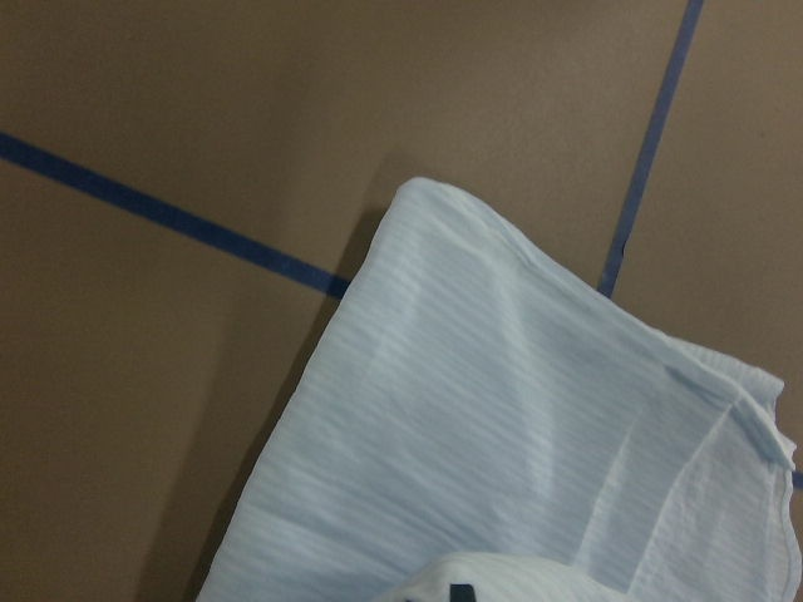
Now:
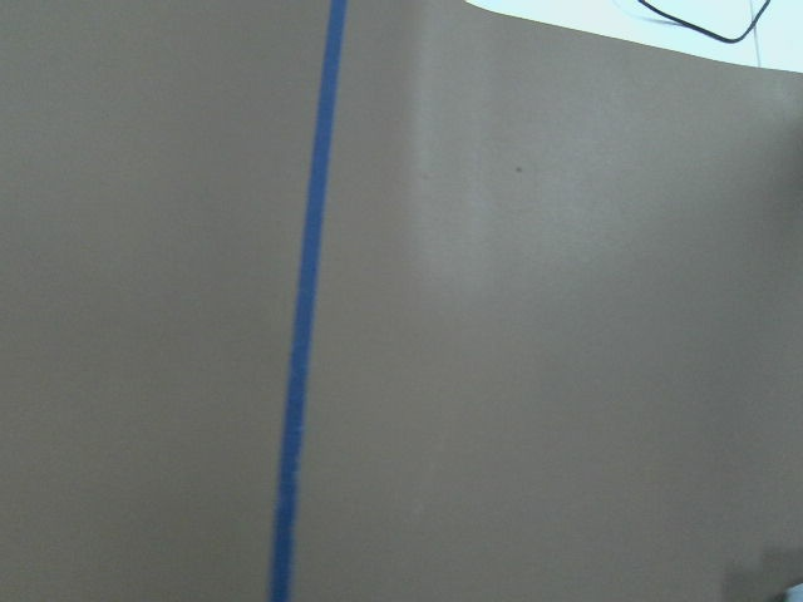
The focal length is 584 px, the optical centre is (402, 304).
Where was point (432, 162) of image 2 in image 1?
out of view
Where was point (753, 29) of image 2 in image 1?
out of view
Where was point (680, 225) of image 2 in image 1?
out of view
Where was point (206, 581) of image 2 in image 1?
out of view
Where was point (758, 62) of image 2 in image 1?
out of view
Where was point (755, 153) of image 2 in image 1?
out of view
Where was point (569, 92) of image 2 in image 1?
out of view
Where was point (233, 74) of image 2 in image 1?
out of view
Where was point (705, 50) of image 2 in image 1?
out of view
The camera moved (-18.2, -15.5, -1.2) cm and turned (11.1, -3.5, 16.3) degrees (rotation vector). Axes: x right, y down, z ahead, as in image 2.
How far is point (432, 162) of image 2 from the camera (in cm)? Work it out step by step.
Same point in image 1: out of view, so can't triangulate
Depth ≈ 34.5 cm
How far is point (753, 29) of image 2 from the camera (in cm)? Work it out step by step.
Same point in image 1: out of view, so can't triangulate
Depth ≈ 57.4 cm
